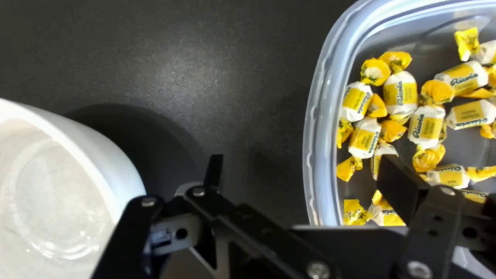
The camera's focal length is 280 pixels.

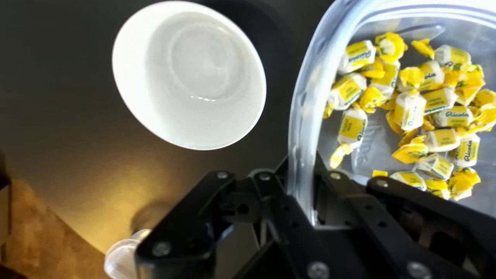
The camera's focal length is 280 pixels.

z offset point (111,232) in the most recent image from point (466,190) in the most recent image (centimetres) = 40.7
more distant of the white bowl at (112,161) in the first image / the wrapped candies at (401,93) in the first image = wrapped candies
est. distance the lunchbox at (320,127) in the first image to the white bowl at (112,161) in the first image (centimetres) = 11.6
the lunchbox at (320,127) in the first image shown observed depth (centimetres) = 16.5
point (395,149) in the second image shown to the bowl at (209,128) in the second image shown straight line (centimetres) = 21.2
